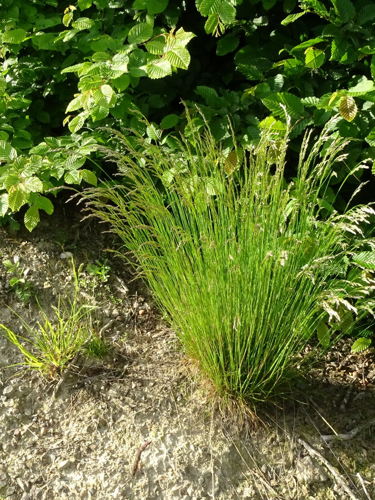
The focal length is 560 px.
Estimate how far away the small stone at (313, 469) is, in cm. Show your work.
Endpoints: (296, 475), (327, 475)
Real span ≈ 12.3 cm
Span in the image = 327 - 296 = 31 px
Depth = focal length × real span / span in the image = 560 × 12.3 / 31 = 222.2 cm
